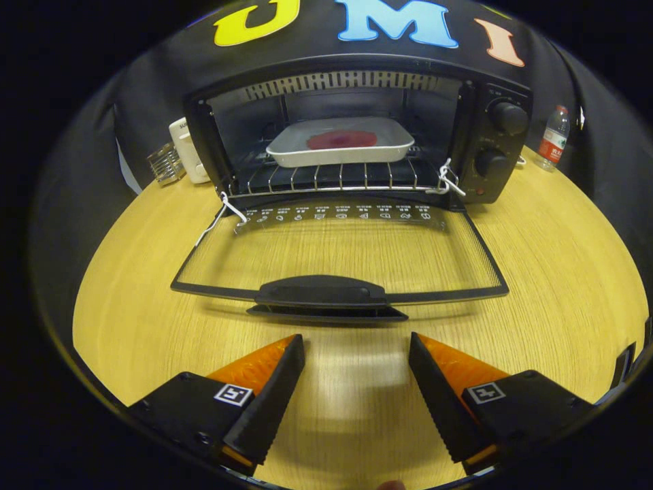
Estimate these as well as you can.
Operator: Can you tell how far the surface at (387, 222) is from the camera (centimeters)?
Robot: 22.3cm.
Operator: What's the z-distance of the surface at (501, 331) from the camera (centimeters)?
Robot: 11.7cm.
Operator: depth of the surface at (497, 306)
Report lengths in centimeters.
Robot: 13.3cm.
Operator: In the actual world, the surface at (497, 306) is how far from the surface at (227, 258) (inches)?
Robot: 10.5in.
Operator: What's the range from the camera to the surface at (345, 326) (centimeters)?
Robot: 15.1cm.
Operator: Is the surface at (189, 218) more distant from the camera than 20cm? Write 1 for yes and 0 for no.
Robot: 1
